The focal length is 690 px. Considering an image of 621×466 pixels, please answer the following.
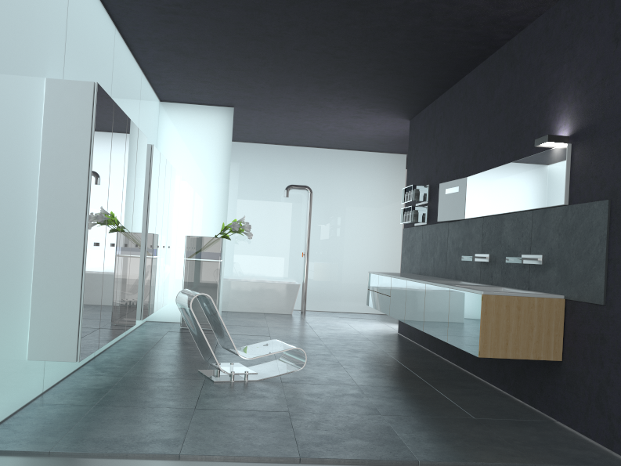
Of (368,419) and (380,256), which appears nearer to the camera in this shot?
(368,419)

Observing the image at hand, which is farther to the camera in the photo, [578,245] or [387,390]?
[387,390]

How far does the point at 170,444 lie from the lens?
460 cm

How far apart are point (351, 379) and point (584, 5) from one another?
425 cm

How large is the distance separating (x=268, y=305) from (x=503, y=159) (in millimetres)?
8090

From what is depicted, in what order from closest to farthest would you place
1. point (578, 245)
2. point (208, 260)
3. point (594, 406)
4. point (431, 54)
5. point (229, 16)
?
point (594, 406) < point (578, 245) < point (229, 16) < point (431, 54) < point (208, 260)

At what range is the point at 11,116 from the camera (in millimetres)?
4796

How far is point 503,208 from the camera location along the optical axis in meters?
7.38

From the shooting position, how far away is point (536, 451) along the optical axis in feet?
16.1

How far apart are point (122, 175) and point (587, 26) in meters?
4.44

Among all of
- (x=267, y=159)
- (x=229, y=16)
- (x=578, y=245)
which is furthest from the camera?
(x=267, y=159)

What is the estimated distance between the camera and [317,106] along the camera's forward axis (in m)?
11.7

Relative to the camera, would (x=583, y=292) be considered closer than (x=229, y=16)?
Yes

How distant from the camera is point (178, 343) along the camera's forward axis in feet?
31.0

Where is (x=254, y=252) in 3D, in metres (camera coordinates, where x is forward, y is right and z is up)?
(15.89, -1.29, -0.45)

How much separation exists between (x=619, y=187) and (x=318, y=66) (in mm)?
4981

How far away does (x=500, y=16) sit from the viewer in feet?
22.7

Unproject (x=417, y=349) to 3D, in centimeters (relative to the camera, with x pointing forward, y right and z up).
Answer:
(1016, 158, -172)

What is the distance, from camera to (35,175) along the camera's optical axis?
5.40m

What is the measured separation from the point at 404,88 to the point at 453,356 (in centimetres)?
390

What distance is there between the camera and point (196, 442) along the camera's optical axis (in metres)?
4.69

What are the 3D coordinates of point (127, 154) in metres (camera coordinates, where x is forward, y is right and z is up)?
(7.01, -1.84, 0.78)

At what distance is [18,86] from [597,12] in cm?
452
